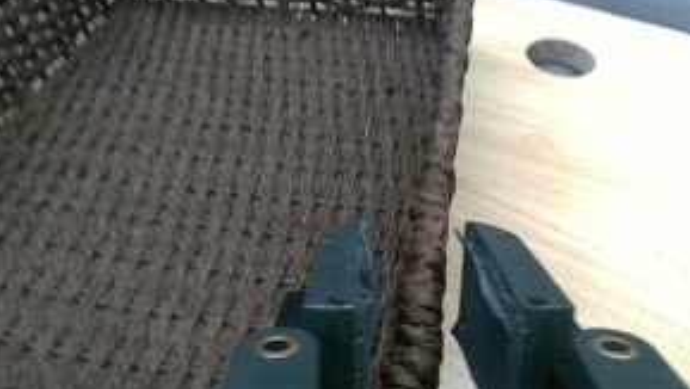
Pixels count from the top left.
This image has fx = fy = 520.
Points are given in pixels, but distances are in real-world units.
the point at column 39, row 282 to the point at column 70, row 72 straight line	161 mm.
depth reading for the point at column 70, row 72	341 mm.
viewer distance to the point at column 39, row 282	236 mm.
